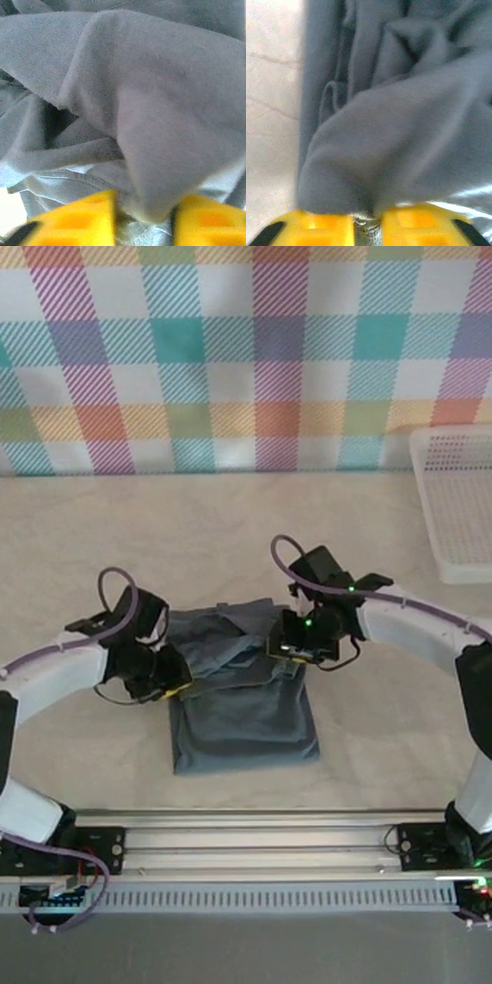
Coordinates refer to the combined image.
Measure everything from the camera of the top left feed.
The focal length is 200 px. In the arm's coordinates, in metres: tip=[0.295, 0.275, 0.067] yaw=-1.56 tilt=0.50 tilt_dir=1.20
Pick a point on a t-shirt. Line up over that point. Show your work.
T-shirt: pixel (173, 90)
Going straight down, the gripper lands at: (179, 152)
Gap right in the image ≈ 0.006 m, ignoring height (the point only appears left of the landing spot because of the viewpoint)
Gap up in the image ≈ 0.047 m
Image right, in the arm's axes = (cos(yaw), sin(yaw)) = (cos(-1.56), sin(-1.56)) = (0.011, -1.000)
Image up, in the arm's axes = (-sin(yaw), cos(yaw)) = (1.000, 0.011)
Move = gap right × image right + gap up × image up = 0.006 × (0.011, -1.000) + 0.047 × (1.000, 0.011) = (0.047, -0.005) m
Goal = tip + move = (0.295, 0.275) + (0.047, -0.005) = (0.342, 0.270) m
Distance to move = √(0.047² + (-0.005)²) = 0.047 m
Already lined up (within 0.02 m)? 0.047 ≥ 0.02, so no
